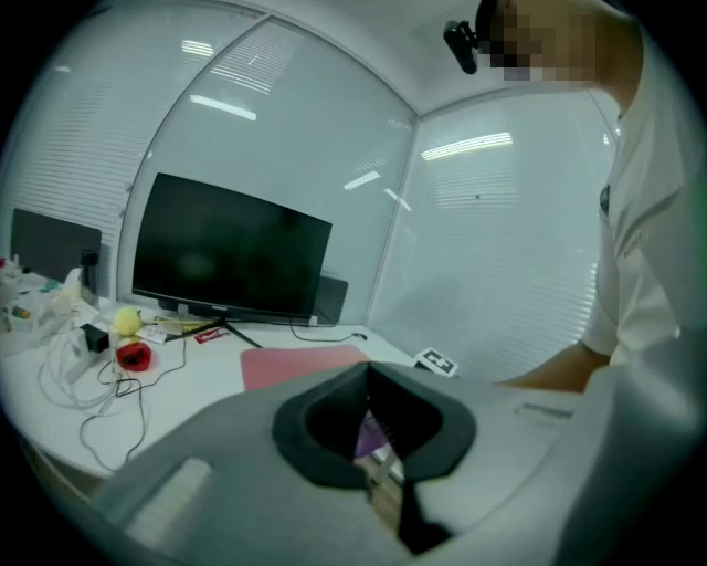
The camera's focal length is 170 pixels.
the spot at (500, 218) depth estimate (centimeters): 59
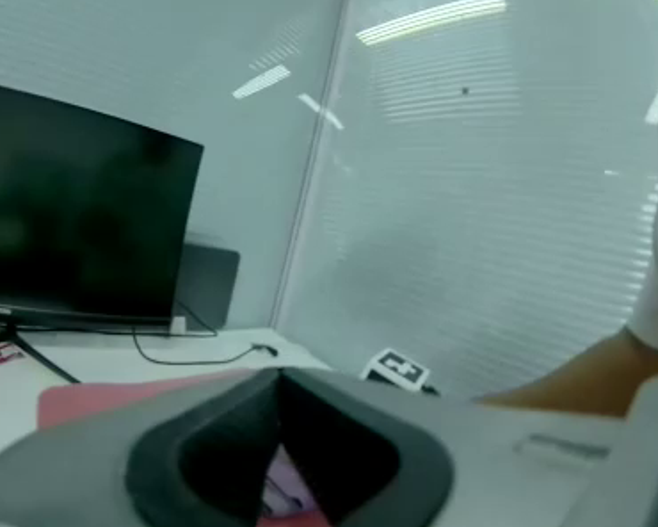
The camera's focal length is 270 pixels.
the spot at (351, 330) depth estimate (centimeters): 83
